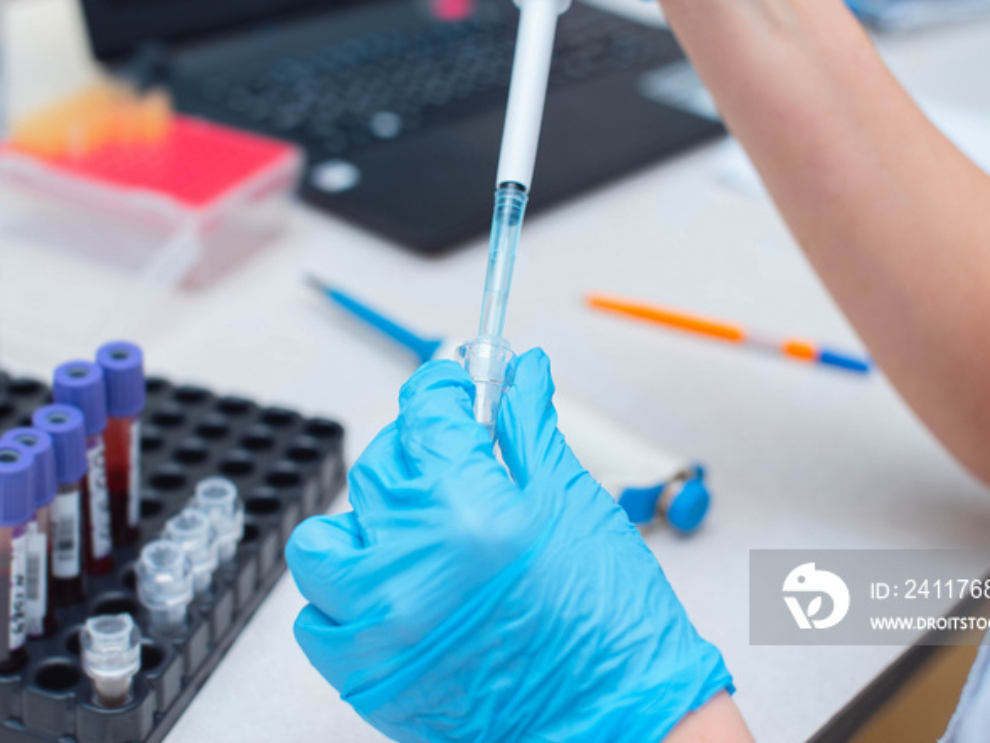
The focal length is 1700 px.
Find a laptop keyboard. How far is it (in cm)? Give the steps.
Location: (416, 74)
Opposite edges: (194, 105), (669, 34)
Size in pixels = sqrt((669 - 194)**2 + (105 - 34)**2) = 480 px
True size ~ 29.0 cm
Depth = focal length * true size / size in pixels = 1700 * 29.0 / 480 = 102.7 cm
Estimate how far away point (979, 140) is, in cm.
105.5
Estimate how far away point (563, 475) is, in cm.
58.2
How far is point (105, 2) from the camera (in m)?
0.925
